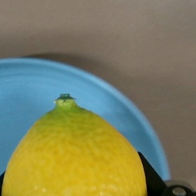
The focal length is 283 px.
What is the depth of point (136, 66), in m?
0.20
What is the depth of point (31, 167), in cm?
9.8
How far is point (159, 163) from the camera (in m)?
0.18
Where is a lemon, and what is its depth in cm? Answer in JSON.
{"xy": [74, 169], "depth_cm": 9.5}
